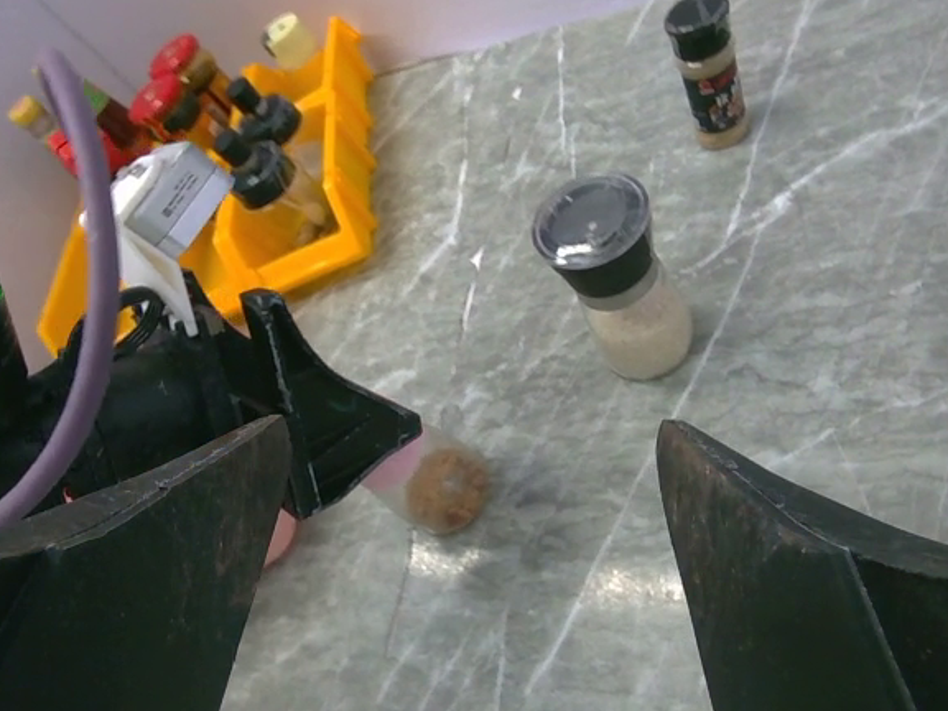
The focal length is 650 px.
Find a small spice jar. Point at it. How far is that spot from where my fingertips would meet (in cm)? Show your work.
Where the fingertips would meet: pixel (468, 435), depth ≈ 14.9 cm
Small spice jar: pixel (697, 22), depth ≈ 40.8 cm
Forward = object depth - fingertip depth = 40.8 - 14.9 = 25.9 cm
Right of the fingertips ≈ 13.6 cm
Down from the fingertips ≈ -23.0 cm
Distance = √(forward² + right² + down²) = √(25.9² + 13.6² + (-23.0)²) = 37.2 cm
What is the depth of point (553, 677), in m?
0.357
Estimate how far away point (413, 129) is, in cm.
67.2
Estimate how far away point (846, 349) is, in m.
0.375
